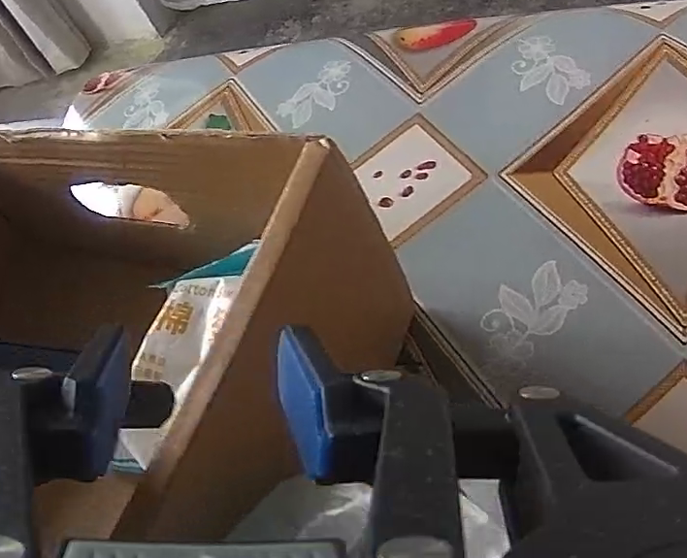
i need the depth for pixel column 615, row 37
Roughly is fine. 0.40m
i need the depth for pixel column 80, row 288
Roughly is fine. 0.42m
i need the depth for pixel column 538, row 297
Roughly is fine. 0.34m
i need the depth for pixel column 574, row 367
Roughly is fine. 0.31m
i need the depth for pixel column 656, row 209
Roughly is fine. 0.34m
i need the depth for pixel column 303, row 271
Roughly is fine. 0.25m
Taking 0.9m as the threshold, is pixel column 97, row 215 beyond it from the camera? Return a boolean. false
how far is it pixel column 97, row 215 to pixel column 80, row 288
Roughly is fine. 0.06m
